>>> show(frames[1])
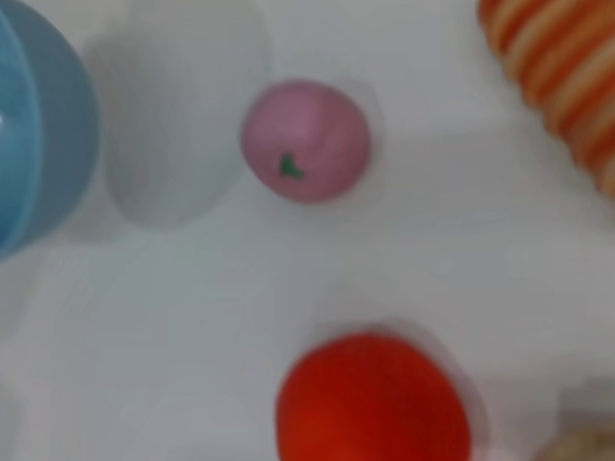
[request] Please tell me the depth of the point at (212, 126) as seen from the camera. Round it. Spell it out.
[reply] Forty centimetres.
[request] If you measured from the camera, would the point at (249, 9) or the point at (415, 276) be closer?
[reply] The point at (415, 276).
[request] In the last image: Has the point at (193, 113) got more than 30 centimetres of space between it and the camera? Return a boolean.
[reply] True
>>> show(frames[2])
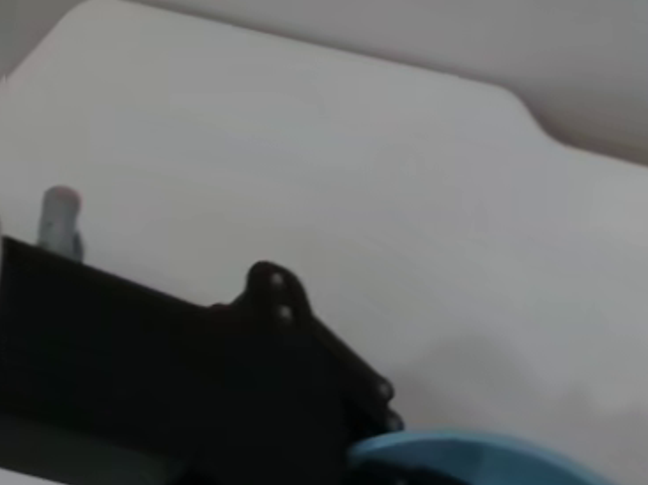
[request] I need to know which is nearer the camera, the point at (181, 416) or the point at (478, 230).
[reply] The point at (181, 416).
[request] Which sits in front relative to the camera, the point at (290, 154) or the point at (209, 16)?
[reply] The point at (290, 154).
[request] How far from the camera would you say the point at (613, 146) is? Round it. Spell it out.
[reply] Fifty-two centimetres.
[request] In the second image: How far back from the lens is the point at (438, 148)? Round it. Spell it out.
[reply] Fifty-four centimetres.
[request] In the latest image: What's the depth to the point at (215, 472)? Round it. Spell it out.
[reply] Twenty-six centimetres.
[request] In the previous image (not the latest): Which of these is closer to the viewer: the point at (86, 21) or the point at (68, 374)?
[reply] The point at (68, 374).
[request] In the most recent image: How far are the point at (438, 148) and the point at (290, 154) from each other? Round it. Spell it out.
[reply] Nine centimetres.
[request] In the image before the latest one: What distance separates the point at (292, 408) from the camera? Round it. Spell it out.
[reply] Twenty-six centimetres.
